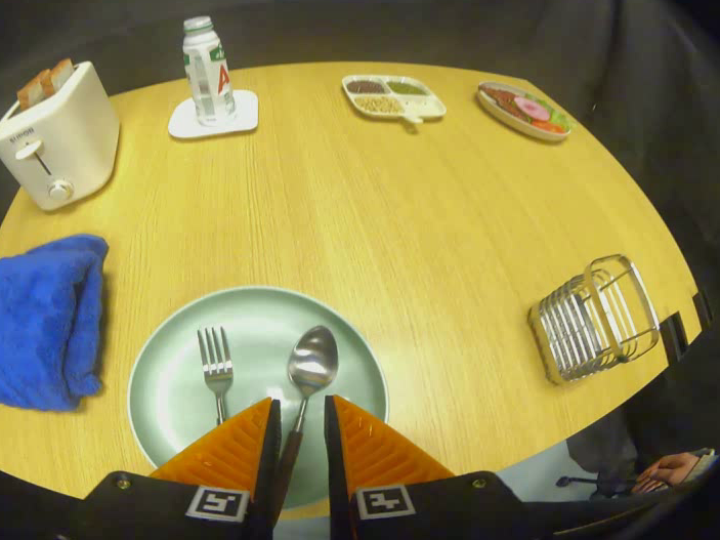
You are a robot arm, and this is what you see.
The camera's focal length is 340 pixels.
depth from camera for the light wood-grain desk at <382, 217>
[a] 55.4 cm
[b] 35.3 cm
b

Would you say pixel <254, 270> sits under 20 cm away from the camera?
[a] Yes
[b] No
b

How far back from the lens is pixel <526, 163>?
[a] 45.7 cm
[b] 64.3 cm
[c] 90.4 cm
a

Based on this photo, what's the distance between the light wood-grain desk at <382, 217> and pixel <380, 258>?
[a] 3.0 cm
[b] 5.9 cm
b

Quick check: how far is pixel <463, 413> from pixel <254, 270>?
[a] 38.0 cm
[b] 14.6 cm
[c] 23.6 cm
c

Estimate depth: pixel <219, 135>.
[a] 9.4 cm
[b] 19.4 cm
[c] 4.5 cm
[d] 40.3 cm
d

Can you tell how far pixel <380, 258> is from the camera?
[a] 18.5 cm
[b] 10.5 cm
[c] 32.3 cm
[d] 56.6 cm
c

